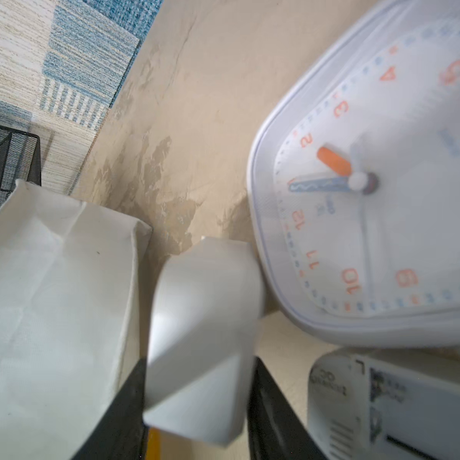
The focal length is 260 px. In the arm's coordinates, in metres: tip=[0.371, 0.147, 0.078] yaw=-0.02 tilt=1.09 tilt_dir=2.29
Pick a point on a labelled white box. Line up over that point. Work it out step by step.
Labelled white box: at (432, 402)
Where the gripper would land: (296, 355)
Gap right in the image ≈ 0.057 m
Gap up in the image ≈ -0.001 m
Image right, in the arm's axes = (cos(yaw), sin(yaw)) = (cos(-0.02), sin(-0.02)) = (1.000, -0.020)
Image up, in the arm's axes = (-sin(yaw), cos(yaw)) = (0.020, 1.000)
Move = gap right × image right + gap up × image up = 0.057 × (1.000, -0.020) + (-0.001) × (0.020, 1.000) = (0.057, -0.002) m
Goal = tip + move = (0.371, 0.147) + (0.057, -0.002) = (0.428, 0.145) m
Distance to move = √(0.057² + (-0.002)²) = 0.057 m
Lined up before moving (within 0.02 m)? 0.057 ≥ 0.02, so no
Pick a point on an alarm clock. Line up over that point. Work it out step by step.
Alarm clock: at (432, 178)
Where the gripper would land: (296, 355)
Gap right in the image ≈ 0.070 m
Gap up in the image ≈ 0.055 m
Image right, in the arm's axes = (cos(yaw), sin(yaw)) = (cos(-0.02), sin(-0.02)) = (1.000, -0.020)
Image up, in the arm's axes = (-sin(yaw), cos(yaw)) = (0.020, 1.000)
Move = gap right × image right + gap up × image up = 0.070 × (1.000, -0.020) + 0.055 × (0.020, 1.000) = (0.071, 0.054) m
Goal = tip + move = (0.371, 0.147) + (0.071, 0.054) = (0.442, 0.201) m
Distance to move = √(0.071² + 0.054²) = 0.089 m
Lined up before moving (within 0.02 m)? 0.089 ≥ 0.02, so no
